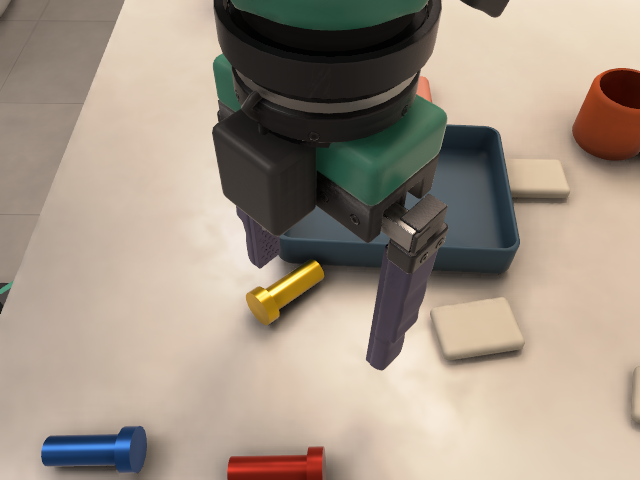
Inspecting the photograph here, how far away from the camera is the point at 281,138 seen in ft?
0.628

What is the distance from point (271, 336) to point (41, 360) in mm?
142

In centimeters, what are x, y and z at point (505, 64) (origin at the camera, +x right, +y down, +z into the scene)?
(17.3, -16.3, 53.9)

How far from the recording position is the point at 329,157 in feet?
0.631

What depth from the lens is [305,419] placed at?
0.334m

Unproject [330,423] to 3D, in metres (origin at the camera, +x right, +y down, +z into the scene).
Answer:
(0.006, 0.105, 0.333)

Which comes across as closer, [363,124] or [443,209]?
[363,124]

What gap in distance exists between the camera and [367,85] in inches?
6.46

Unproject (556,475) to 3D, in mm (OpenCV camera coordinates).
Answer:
(129, 128, 316)

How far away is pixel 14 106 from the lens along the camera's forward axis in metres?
1.784

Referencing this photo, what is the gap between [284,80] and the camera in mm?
163

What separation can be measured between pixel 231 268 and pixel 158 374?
0.283ft

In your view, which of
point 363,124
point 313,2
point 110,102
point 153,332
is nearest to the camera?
point 313,2

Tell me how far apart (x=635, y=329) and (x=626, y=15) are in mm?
376

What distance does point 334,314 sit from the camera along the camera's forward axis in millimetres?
377

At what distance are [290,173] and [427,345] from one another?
0.686 feet

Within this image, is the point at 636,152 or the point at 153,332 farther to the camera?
the point at 636,152

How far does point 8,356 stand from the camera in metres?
0.358

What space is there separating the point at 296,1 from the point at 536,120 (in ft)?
1.296

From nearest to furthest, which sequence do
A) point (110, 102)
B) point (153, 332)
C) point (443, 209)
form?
point (443, 209) → point (153, 332) → point (110, 102)

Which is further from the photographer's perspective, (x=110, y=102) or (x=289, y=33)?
(x=110, y=102)

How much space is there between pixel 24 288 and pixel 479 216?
0.321 meters

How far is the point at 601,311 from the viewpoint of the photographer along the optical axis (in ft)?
1.241
